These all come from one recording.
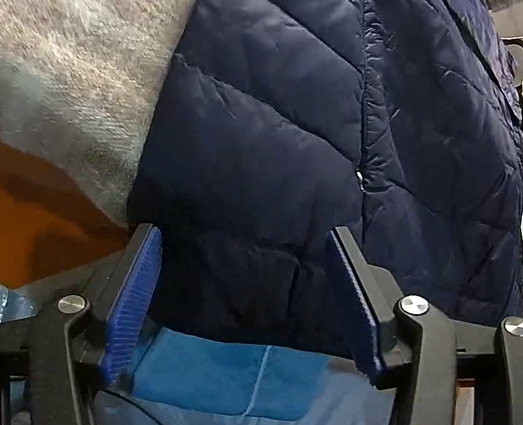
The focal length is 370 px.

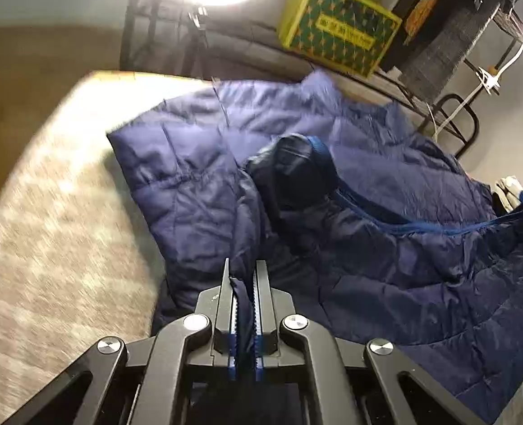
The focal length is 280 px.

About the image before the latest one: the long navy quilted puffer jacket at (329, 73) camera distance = 18.2 centimeters
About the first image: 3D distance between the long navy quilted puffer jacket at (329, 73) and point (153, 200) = 11.4 centimeters
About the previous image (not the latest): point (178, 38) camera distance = 14.5 centimeters
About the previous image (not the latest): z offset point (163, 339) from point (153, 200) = 33.8 centimeters
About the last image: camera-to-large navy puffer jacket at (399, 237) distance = 22.9 centimeters
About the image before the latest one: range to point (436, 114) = 24.3 centimeters
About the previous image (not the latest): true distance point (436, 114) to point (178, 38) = 19.3 centimeters
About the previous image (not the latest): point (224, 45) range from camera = 14.3 centimeters
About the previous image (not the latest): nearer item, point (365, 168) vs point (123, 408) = point (365, 168)
